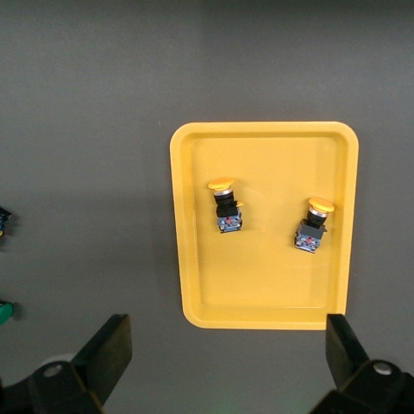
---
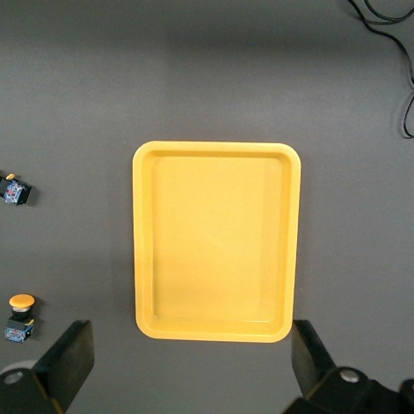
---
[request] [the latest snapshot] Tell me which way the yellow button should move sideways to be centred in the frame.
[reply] right
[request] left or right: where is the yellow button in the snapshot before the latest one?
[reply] right
